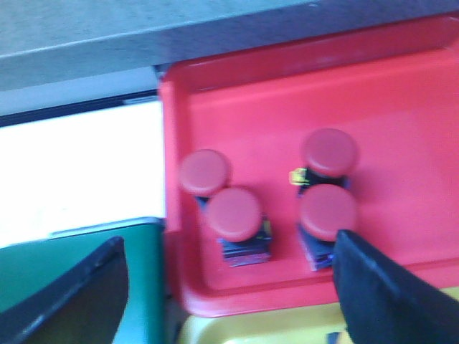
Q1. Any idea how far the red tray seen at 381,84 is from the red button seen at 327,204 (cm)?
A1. around 20.1 cm

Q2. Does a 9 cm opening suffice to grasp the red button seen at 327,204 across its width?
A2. yes

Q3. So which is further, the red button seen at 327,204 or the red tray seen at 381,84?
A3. the red tray

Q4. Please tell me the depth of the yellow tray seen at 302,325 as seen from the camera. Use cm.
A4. around 25.8 cm

